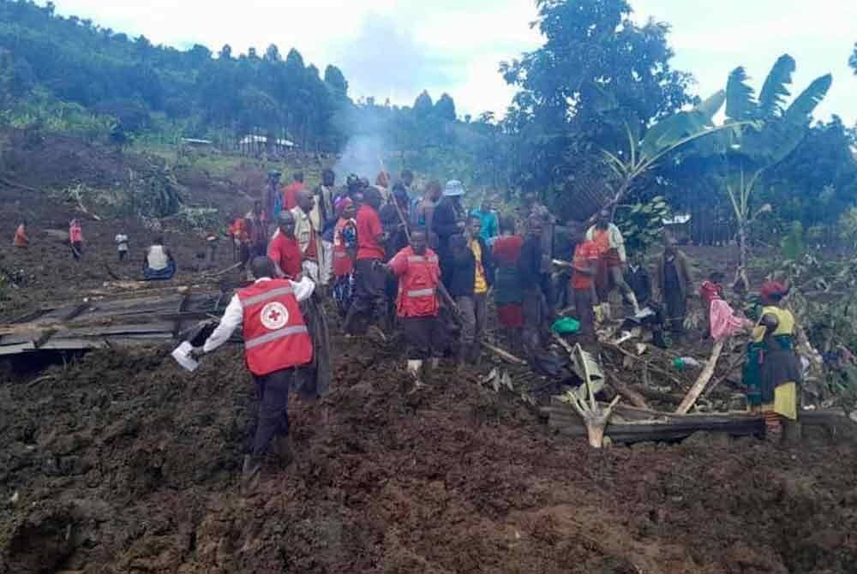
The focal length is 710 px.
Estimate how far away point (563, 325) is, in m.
8.65
